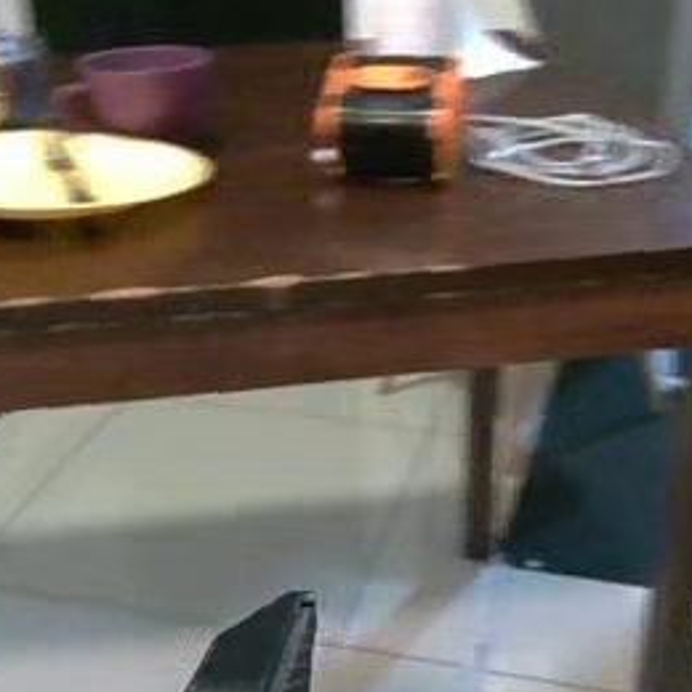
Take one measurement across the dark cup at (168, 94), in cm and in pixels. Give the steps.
Actual size ~ 9.1 cm
Edges: (89, 94), (214, 94)
Size in the image = 214 - 89 = 125 px
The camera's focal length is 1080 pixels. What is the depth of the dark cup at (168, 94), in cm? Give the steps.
Depth = focal length * actual size / size in the image = 1080 * 9.1 / 125 = 78.6 cm
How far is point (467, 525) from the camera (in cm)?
143.9
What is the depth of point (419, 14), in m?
0.912
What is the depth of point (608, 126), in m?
0.828
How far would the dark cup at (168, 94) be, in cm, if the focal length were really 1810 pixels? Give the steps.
Depth = focal length * actual size / size in the image = 1810 * 9.1 / 125 = 131.8 cm
